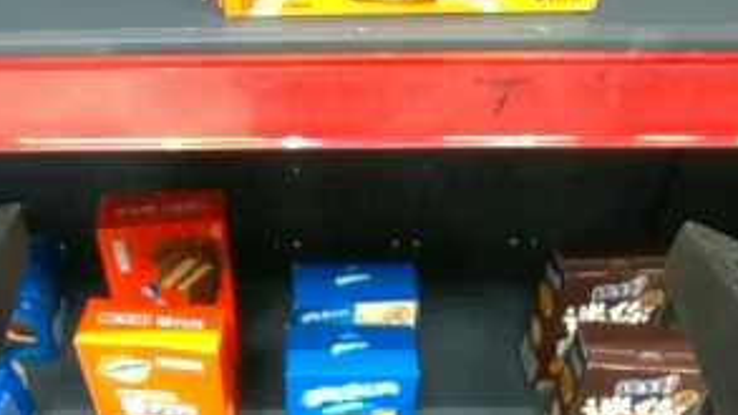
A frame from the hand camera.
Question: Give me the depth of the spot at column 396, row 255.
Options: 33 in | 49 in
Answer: 33 in

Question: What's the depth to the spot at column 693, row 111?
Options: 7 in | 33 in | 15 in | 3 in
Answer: 15 in

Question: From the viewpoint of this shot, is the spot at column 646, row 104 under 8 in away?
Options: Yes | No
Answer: No

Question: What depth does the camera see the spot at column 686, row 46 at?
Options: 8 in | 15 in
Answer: 15 in

